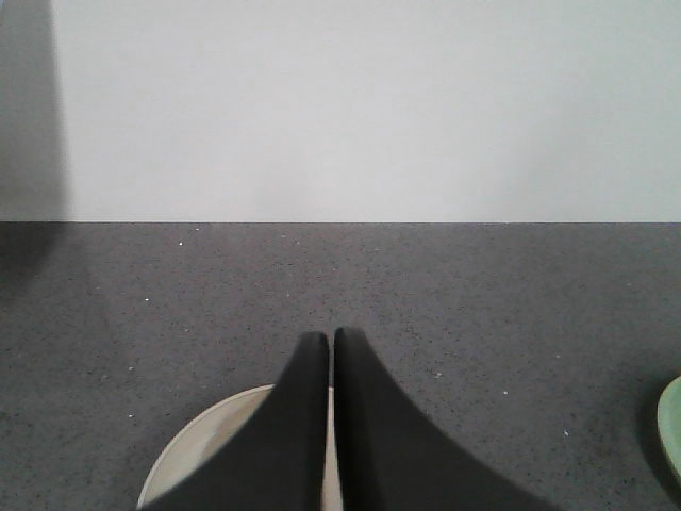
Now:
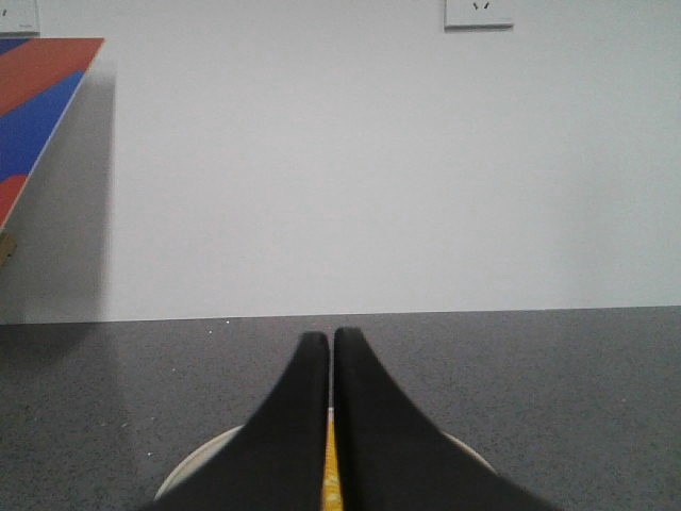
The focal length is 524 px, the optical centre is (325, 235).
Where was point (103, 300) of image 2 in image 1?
[65, 201]
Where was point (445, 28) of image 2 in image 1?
out of view
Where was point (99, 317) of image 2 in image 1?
[63, 217]
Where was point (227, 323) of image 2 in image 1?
[196, 230]
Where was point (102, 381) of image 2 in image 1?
[77, 313]
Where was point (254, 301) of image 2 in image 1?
[223, 206]
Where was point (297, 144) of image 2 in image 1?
[266, 45]
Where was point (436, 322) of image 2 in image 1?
[402, 239]
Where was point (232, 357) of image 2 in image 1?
[203, 284]
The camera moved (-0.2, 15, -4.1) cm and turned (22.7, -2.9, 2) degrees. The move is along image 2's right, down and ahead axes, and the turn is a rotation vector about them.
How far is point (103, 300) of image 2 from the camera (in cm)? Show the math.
Match in image 1: (65, 201)
Lens distortion: small
Corrected for the turn = (65, 201) rotated by (-22.7, 2.9, -2) degrees = (86, 423)
Shift in y = 423 - 300 = 123 px
Pixels from centre = 423 - 235 = 188 px
Depth = (focal length * move down - pixels from centre * move ahead) / shift = (524 * 15 - 188 * (-4.1)) / 123 = (7860 - (-770.8)) / 123 = 8630.8 / 123 = 70.2 cm
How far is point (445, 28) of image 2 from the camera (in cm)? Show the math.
Match in image 1: out of view, so can't triangulate
Depth: about 64.8 cm
